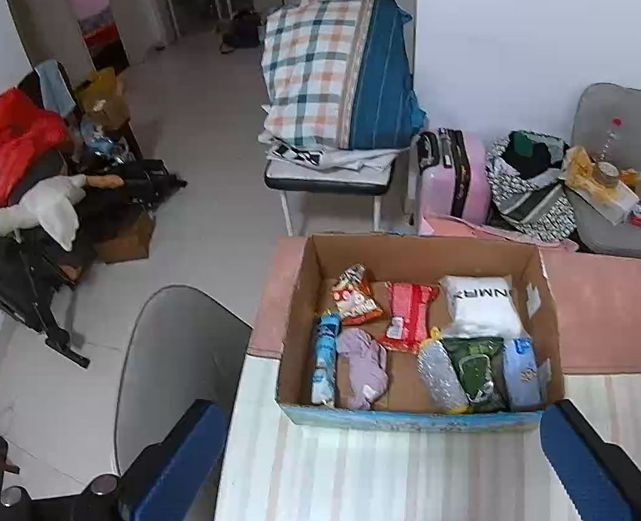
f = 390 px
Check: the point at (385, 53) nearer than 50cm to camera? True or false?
False.

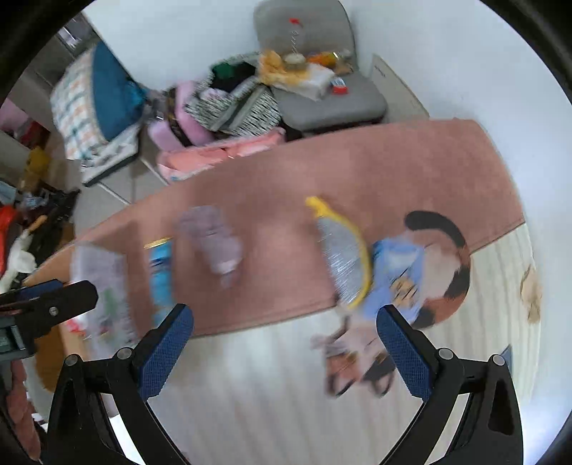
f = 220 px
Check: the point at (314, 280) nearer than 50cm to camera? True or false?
True.

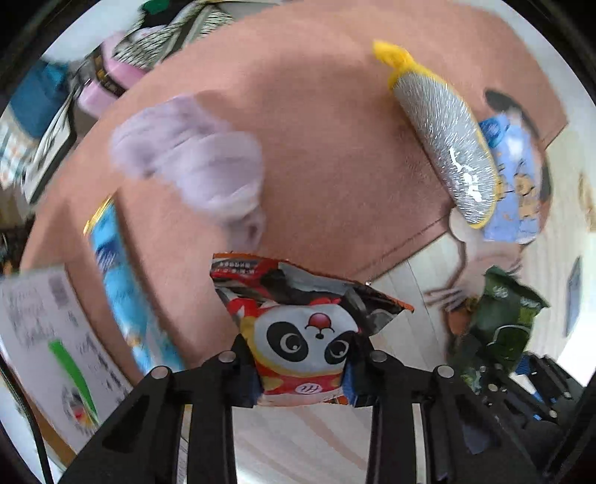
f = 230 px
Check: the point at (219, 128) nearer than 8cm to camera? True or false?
False.

